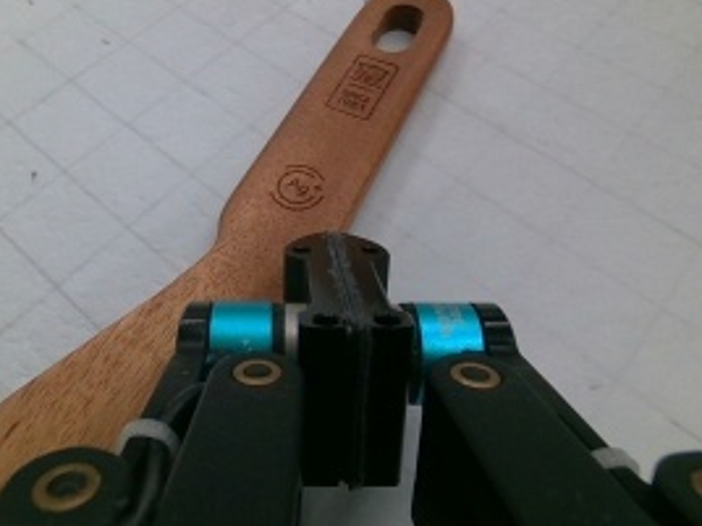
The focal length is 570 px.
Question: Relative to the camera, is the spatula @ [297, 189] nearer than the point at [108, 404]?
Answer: No

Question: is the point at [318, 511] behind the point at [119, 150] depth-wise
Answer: No

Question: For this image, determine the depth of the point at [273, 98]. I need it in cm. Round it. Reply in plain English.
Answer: Relative to the camera, the point at [273, 98] sits at a depth of 14 centimeters.

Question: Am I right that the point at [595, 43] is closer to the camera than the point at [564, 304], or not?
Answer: No

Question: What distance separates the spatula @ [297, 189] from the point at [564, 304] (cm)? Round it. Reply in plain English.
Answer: The spatula @ [297, 189] and the point at [564, 304] sit about 6 centimeters from each other.

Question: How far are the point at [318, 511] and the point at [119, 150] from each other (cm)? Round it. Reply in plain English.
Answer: In the real scene, the point at [318, 511] and the point at [119, 150] are separated by 9 centimeters, point to point.

